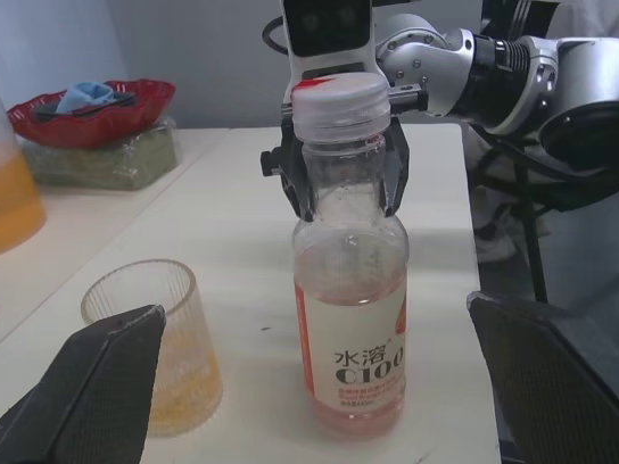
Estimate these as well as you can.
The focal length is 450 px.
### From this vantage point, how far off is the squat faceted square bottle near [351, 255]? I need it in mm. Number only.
206

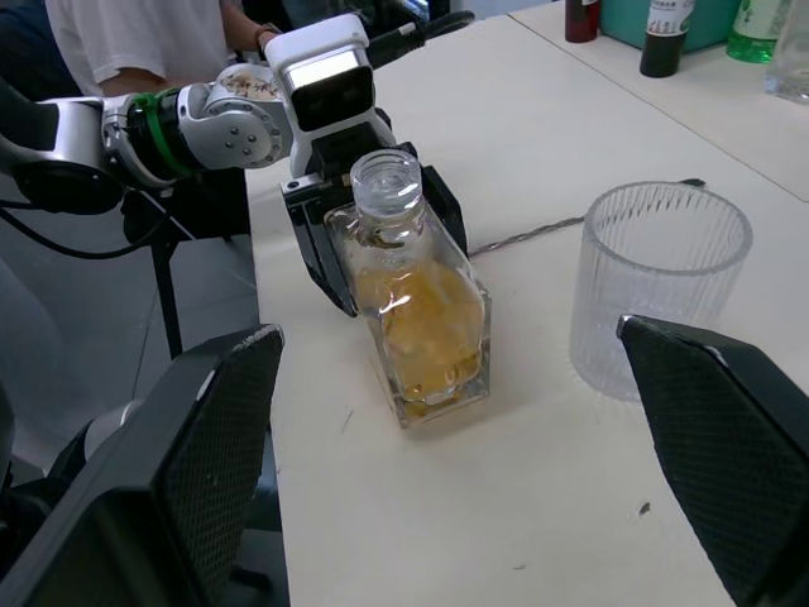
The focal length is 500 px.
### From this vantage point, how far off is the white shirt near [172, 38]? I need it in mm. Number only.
860

